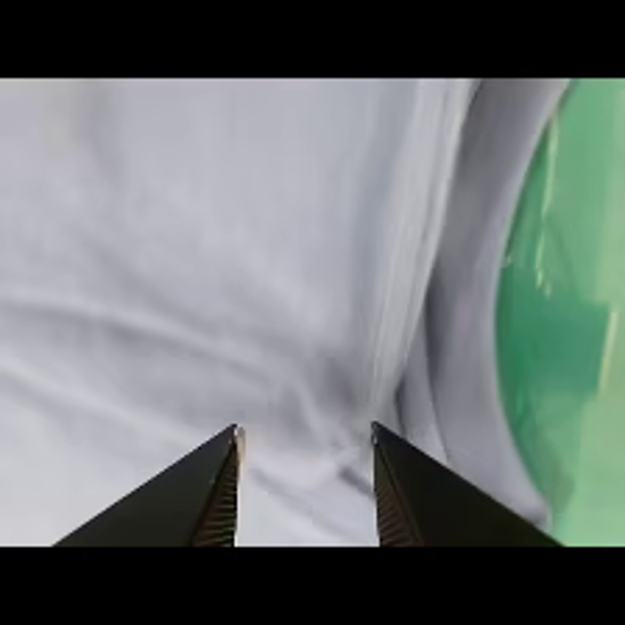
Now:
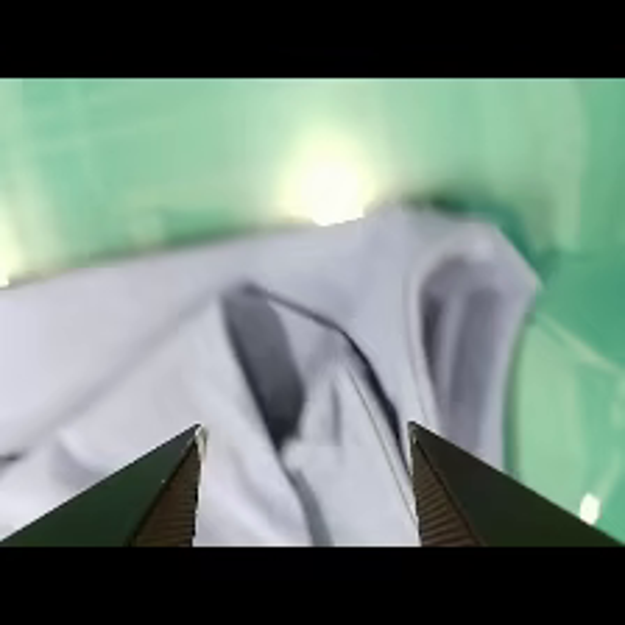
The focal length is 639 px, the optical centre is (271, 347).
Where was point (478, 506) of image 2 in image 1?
on the gripper
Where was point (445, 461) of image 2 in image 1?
on the gripper
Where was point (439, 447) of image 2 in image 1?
on the gripper
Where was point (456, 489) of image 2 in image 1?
on the gripper
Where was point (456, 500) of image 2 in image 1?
on the gripper
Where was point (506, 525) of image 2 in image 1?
on the gripper
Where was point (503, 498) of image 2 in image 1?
on the gripper
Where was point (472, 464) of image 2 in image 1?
on the gripper
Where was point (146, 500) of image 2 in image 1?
on the gripper
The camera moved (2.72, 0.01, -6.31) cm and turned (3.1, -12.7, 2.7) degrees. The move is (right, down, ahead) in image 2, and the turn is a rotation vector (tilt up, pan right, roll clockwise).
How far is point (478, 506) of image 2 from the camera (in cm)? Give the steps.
Match in image 1: it moves with the camera, so can't triangulate
Depth ≈ 12.2 cm
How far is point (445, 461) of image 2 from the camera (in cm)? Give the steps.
Match in image 1: it moves with the camera, so can't triangulate
Depth ≈ 14.4 cm
